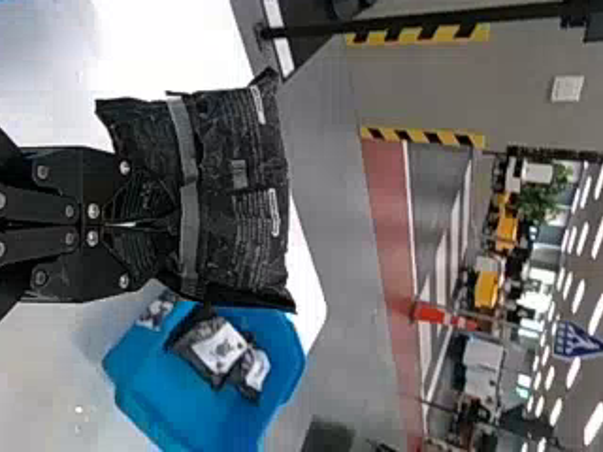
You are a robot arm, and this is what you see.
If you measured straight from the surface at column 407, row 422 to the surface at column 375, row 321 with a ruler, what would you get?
3.14 m
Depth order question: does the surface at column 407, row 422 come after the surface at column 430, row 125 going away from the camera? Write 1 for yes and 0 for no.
1
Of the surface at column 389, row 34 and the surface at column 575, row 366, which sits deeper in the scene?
the surface at column 575, row 366
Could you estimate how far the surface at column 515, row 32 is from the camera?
1.95 m
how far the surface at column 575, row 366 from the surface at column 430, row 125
6.10 m
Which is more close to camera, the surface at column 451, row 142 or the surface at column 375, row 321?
the surface at column 451, row 142
